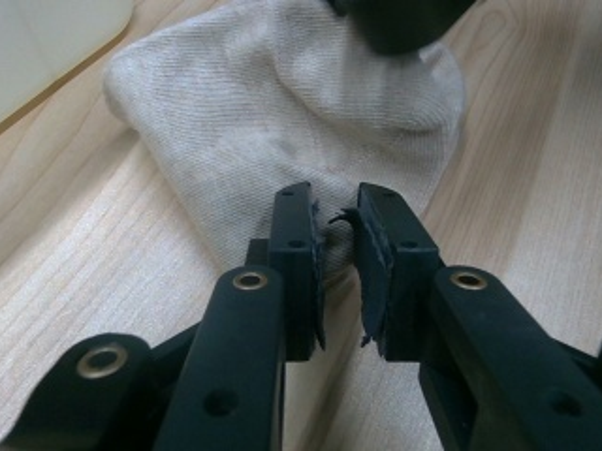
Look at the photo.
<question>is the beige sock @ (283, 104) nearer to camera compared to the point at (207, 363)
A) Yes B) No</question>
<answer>B</answer>
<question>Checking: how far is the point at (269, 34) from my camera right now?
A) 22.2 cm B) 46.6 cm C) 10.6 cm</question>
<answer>C</answer>
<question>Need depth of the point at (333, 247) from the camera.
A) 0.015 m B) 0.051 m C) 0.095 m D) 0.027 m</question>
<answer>C</answer>
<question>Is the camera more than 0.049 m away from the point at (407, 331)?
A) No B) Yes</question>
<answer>B</answer>
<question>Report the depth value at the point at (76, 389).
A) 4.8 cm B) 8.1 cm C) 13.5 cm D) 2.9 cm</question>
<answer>A</answer>
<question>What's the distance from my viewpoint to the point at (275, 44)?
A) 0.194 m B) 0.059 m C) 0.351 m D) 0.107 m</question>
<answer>D</answer>
